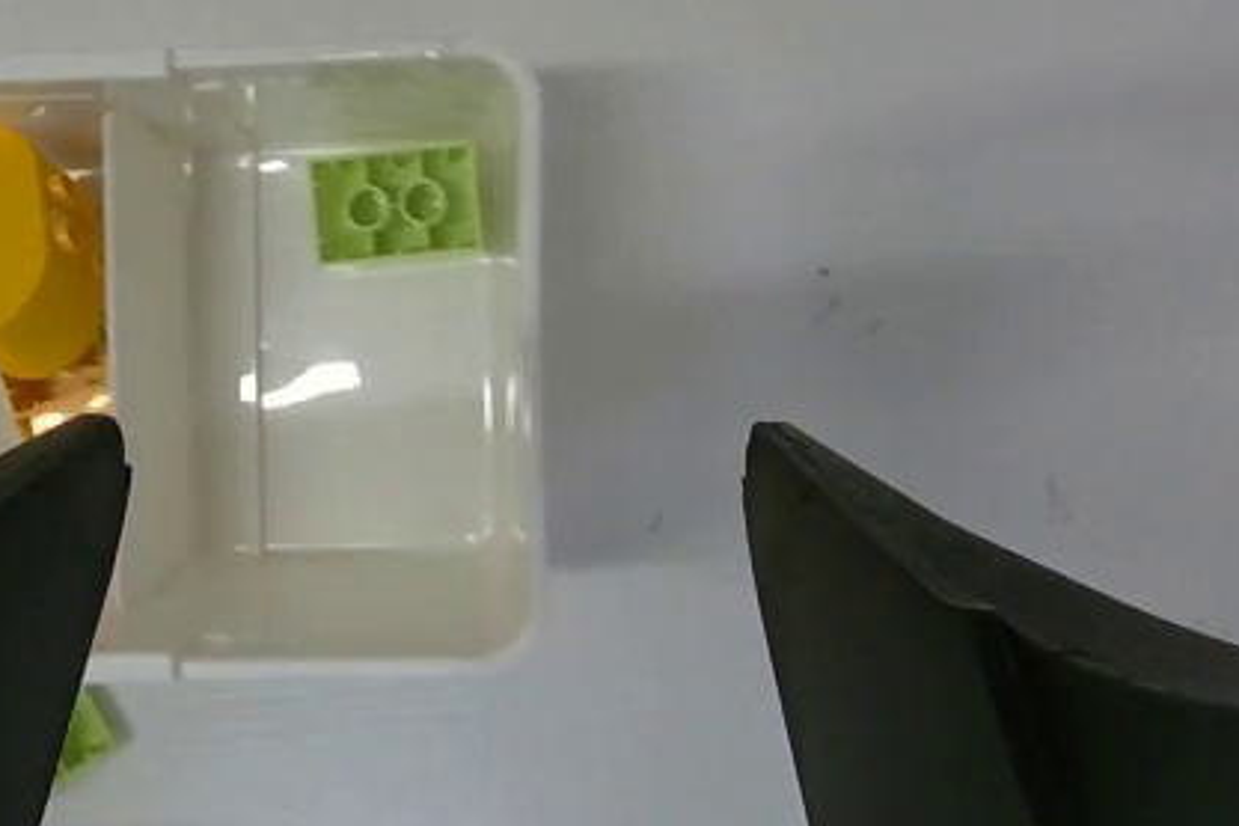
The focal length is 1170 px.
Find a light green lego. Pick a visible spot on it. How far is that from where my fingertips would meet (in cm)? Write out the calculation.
Where the fingertips would meet: at (429, 447), depth ≈ 14.9 cm
Light green lego: at (384, 203), depth ≈ 32.8 cm
Forward = object depth - fingertip depth = 32.8 - 14.9 = 17.9 cm
Right of the fingertips ≈ -1.9 cm
Down from the fingertips ≈ -4.5 cm
Distance = √(forward² + right² + down²) = √(17.9² + (-1.9)² + (-4.5)²) = 18.6 cm
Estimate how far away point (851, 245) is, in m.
0.345
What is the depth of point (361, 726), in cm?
35.1
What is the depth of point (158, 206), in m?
0.325
